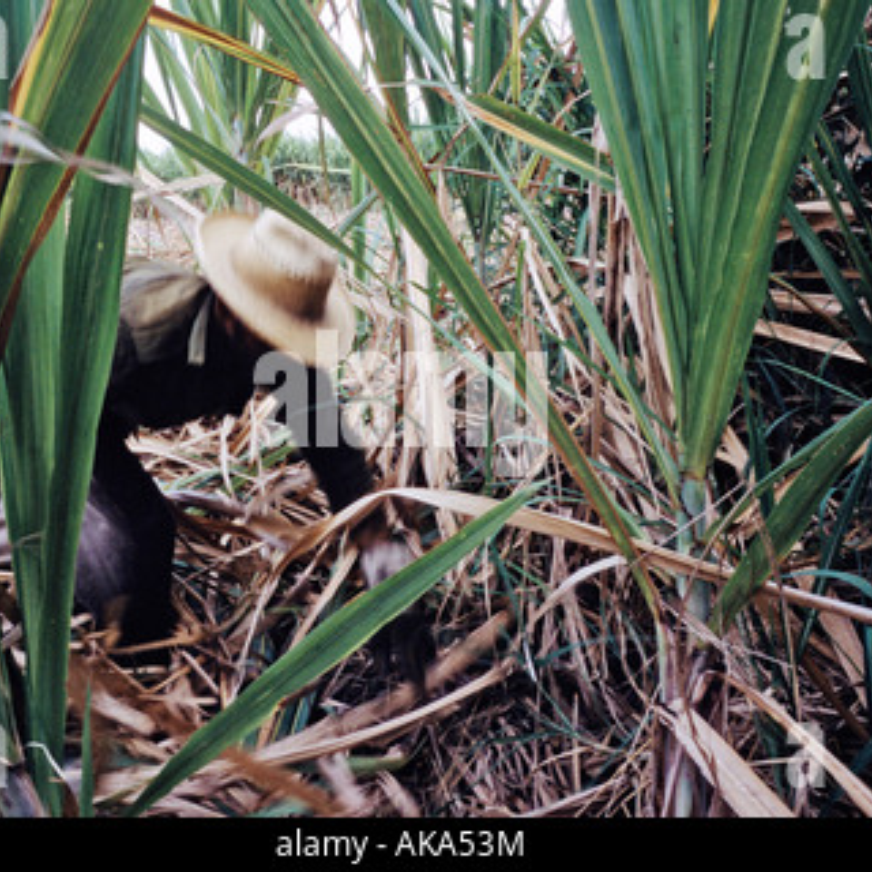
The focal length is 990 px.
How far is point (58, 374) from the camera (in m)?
1.269
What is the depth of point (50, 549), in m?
1.273
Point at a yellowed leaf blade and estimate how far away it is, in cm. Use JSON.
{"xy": [821, 756], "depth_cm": 133.0}
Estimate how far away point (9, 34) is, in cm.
123.9
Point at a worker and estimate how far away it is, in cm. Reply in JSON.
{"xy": [213, 374], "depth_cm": 201.2}
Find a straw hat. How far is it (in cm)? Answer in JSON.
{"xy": [279, 284], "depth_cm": 177.8}
